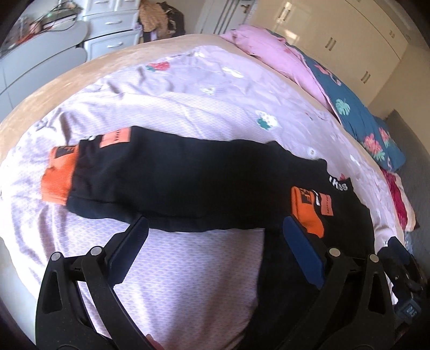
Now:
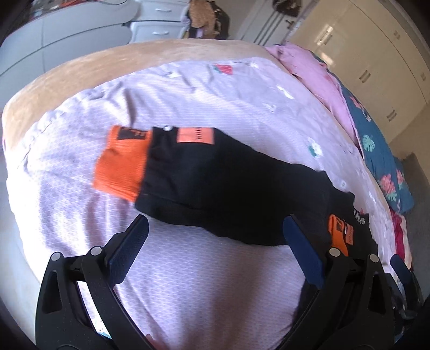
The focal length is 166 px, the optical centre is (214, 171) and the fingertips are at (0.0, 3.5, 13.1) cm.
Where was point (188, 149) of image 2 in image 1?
[108, 151]
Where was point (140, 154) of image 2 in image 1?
[70, 166]
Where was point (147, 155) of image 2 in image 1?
[74, 165]
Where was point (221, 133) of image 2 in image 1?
[142, 128]
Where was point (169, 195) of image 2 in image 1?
[87, 194]
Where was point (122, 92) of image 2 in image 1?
[59, 117]
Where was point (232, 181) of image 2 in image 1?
[149, 172]
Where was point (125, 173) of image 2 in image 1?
[59, 183]
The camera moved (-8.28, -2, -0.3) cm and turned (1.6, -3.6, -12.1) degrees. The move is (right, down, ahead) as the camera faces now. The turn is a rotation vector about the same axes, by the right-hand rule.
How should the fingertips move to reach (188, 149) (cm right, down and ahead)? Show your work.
Match in image 1: (108, 151)
Lens distortion: too large to triangulate
Estimated depth: about 18.2 cm
Right of the camera = (x - centre x) * depth / focal length = (188 - 214) * 18.2 / 166 = -2.9 cm
Down from the camera = (y - centre y) * depth / focal length = (149 - 171) * 18.2 / 166 = -2.4 cm
From the fingertips = (right, down, depth) - fingertips = (-2.9, -2.4, 18.2) - (0.0, 3.5, 13.1) = (-2.9, -5.9, 5.1) cm
Would closing now pinch that exact spot? no
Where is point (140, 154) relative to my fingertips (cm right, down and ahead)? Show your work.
Match in image 1: (70, 166)
Lens distortion: too large to triangulate
Estimated depth: about 15.4 cm
Right of the camera: about -7.5 cm
Down from the camera: about -1.7 cm
From the fingertips = (right, down, depth) - fingertips = (-7.5, -1.7, 15.4) - (0.0, 3.5, 13.1) = (-7.5, -5.2, 2.3) cm
Would closing now pinch that exact spot? no
